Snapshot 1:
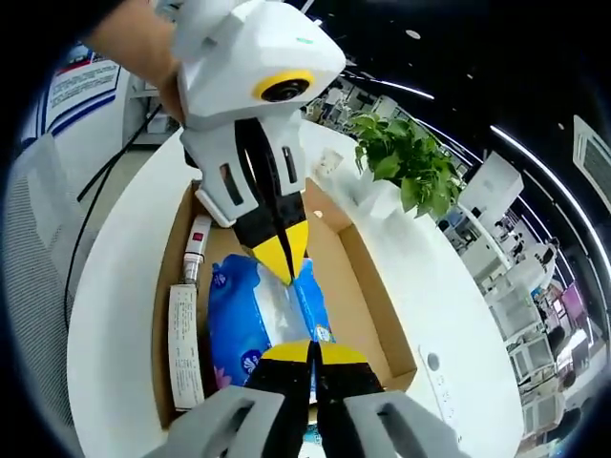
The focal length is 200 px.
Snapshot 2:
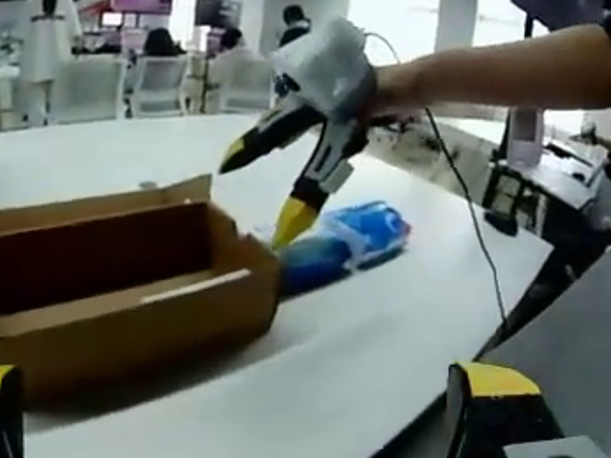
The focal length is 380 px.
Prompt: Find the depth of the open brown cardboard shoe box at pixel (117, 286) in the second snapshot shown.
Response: 15.8 in

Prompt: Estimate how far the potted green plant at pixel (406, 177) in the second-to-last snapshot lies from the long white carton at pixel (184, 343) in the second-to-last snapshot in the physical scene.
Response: 20.2 in

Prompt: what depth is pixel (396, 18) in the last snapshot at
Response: 195.0 in

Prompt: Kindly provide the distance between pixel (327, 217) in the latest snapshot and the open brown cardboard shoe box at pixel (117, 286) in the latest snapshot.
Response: 12.4 in

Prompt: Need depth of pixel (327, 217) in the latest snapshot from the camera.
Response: 22.3 in

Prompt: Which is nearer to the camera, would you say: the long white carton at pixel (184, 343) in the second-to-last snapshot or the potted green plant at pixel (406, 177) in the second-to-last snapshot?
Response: the long white carton

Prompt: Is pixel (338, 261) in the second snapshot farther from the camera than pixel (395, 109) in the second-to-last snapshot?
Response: no

